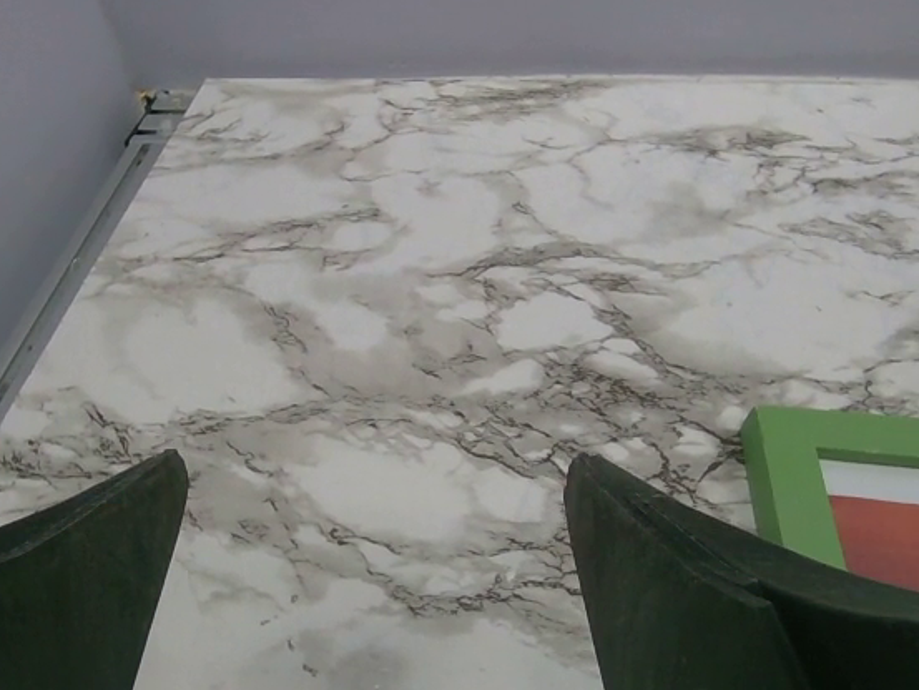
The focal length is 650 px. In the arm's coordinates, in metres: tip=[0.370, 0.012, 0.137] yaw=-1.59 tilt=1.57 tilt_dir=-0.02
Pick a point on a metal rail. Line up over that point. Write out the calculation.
Metal rail: pixel (27, 343)
Where the gripper would land: (403, 650)
Gap right in the picture ≈ -0.214 m
Gap up in the picture ≈ 0.175 m
Picture right, in the arm's axes = (cos(yaw), sin(yaw)) = (cos(-1.59), sin(-1.59)) = (-0.019, -1.000)
Picture up, in the arm's axes = (-sin(yaw), cos(yaw)) = (1.000, -0.019)
Move = gap right * picture right + gap up * picture up = -0.214 * (-0.019, -1.000) + 0.175 * (1.000, -0.019) = (0.179, 0.211) m
Goal = tip + move = (0.370, 0.012) + (0.179, 0.211) = (0.549, 0.223) m
Distance to move = sqrt(0.179^2 + 0.211^2) = 0.277 m
Already lined up (within 0.02 m)? 0.277 >= 0.02, so no
